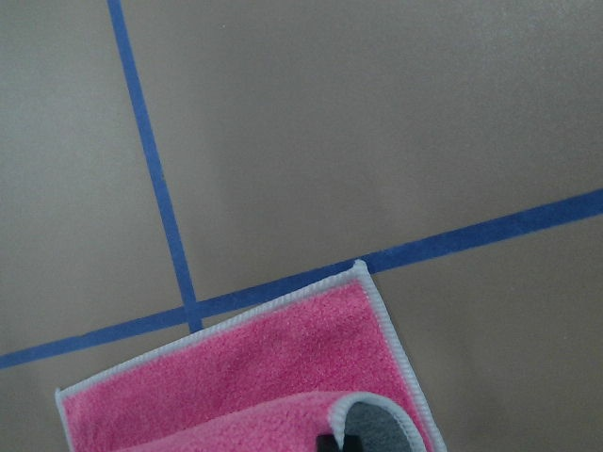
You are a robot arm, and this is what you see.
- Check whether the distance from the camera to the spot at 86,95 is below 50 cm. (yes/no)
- Yes.
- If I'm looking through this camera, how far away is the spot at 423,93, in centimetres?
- About 20.8 cm.
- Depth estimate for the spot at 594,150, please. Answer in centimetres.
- About 18.0 cm.
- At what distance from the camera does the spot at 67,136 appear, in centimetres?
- About 30.6 cm.
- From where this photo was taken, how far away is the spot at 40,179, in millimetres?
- About 317 mm.
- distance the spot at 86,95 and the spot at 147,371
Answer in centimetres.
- About 19.0 cm.
